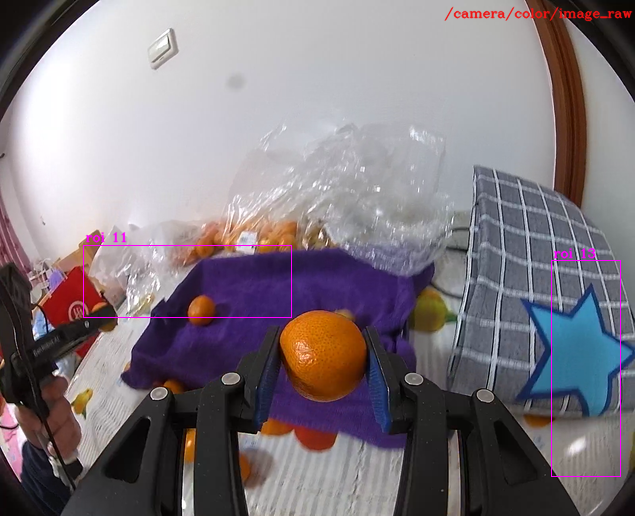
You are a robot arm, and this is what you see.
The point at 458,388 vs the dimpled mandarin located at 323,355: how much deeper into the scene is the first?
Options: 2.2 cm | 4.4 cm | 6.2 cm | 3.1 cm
6.2 cm

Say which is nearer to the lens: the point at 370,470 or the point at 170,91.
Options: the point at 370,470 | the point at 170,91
the point at 370,470

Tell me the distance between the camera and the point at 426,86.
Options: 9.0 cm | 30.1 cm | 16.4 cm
30.1 cm

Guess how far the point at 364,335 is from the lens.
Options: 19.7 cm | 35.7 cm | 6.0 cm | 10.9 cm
10.9 cm

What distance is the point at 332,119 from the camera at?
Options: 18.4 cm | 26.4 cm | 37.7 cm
37.7 cm

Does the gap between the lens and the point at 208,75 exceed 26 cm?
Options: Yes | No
Yes

